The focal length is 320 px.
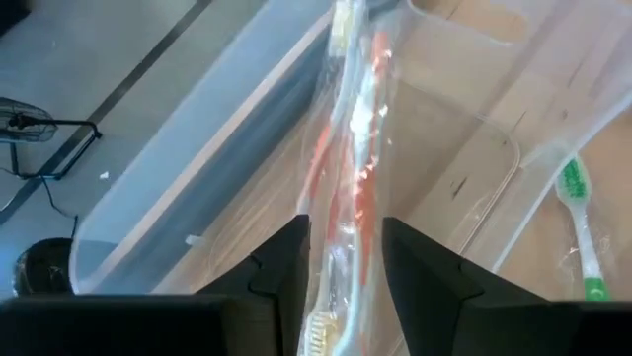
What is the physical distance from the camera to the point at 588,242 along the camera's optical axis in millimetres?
157

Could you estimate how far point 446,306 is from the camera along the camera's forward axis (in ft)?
0.206

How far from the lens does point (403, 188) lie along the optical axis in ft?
0.611

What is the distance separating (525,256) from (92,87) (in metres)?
1.896

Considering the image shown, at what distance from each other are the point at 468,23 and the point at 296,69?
123 mm

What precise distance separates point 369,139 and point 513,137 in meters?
0.092

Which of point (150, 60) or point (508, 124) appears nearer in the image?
point (508, 124)

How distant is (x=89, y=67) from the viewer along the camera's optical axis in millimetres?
1592

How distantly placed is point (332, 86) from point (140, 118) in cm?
148.1

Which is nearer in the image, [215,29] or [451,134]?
[451,134]

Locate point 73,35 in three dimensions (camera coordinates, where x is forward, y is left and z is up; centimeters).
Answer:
(170.5, 132.0, 78.5)

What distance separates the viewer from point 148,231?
0.167 metres

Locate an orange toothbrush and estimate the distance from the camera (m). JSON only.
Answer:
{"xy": [360, 129], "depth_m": 0.156}

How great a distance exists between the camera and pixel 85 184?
136.1 cm

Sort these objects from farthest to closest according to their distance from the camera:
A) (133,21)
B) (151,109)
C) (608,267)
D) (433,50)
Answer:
1. (133,21)
2. (151,109)
3. (433,50)
4. (608,267)

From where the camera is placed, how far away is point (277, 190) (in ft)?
0.658

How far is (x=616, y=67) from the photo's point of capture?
180 mm

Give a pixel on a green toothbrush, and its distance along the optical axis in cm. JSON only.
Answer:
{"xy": [579, 218], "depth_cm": 16.1}

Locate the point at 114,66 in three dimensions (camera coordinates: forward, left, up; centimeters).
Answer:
(155.2, 100.1, 55.8)
